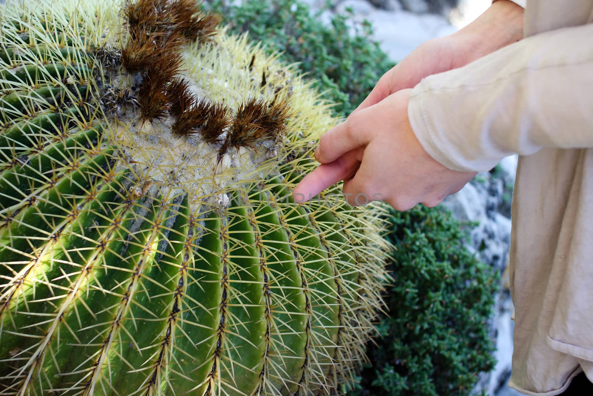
(1) Could you figure out which of the sleeve cuff seen at [442, 136] and point [239, 155] is farther away?
Solution: point [239, 155]
(2) How much distance separates the camera from point [554, 120]? (in inches)
Solution: ~19in
(3) Can you tell me whether point [117, 80] or point [547, 49] is closer to the camera?
Solution: point [547, 49]
